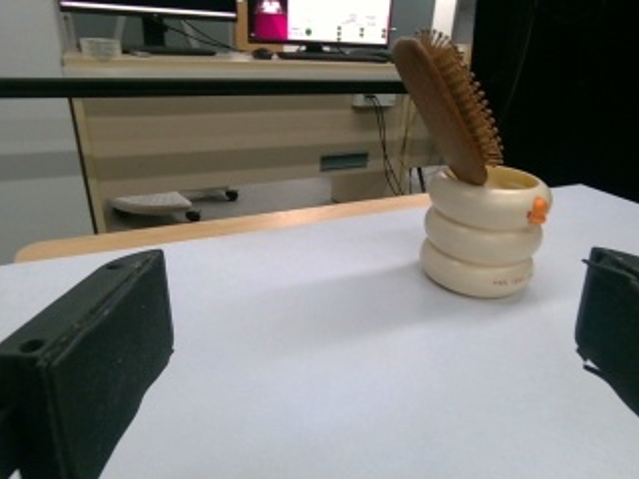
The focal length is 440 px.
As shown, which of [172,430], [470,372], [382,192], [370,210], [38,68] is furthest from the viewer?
[382,192]

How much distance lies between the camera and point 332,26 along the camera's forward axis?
176.6 cm

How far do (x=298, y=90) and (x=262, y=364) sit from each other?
101.5 centimetres

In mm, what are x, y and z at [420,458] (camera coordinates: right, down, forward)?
(54, 117, 230)

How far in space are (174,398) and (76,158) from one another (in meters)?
1.24

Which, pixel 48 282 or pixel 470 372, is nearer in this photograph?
pixel 470 372

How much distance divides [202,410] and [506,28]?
1.55 meters

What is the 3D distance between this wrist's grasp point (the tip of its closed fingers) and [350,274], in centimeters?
30.1

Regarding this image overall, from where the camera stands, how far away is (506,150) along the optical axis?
5.085 feet

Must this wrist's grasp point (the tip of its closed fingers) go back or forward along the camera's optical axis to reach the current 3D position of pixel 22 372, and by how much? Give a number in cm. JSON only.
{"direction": "back", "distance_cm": 5.7}

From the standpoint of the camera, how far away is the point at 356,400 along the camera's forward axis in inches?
10.48

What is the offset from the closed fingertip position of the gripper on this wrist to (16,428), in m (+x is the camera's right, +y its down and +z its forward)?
(-0.052, 0.018, -0.055)

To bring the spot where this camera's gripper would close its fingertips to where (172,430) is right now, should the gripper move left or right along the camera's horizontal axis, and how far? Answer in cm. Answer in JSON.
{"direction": "left", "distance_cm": 9.3}

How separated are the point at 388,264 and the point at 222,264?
0.532 feet

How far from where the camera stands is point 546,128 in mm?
1538

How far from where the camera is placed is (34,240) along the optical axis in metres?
1.32

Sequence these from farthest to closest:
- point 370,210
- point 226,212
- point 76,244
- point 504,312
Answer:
point 226,212, point 370,210, point 76,244, point 504,312

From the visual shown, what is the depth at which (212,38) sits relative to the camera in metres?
1.78

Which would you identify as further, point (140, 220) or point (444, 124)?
point (140, 220)

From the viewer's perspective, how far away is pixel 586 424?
25.4cm

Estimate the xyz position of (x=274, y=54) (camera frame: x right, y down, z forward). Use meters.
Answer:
(-0.177, -0.729, 1.708)

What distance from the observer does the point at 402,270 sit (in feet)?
1.38

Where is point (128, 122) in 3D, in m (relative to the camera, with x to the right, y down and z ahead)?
(-0.584, -0.358, 1.331)

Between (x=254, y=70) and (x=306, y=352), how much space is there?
1270 mm

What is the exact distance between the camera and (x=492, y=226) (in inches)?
13.62

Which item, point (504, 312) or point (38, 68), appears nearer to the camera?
point (504, 312)

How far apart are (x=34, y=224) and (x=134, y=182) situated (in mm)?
311
